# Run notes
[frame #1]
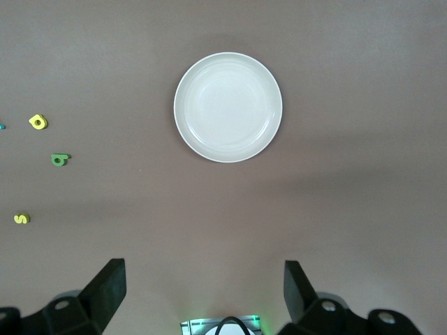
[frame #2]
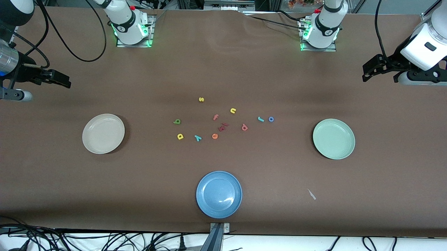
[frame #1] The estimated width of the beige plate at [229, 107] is 199 millimeters.
